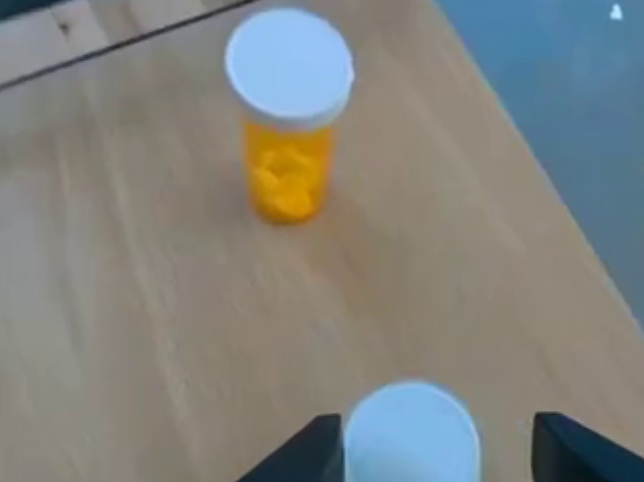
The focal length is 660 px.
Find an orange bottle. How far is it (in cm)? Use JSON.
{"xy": [287, 140], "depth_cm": 15.1}
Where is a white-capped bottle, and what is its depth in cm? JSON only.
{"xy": [414, 458], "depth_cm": 11.8}
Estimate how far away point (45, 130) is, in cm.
18.6
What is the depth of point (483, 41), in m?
1.454
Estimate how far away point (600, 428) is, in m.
0.190
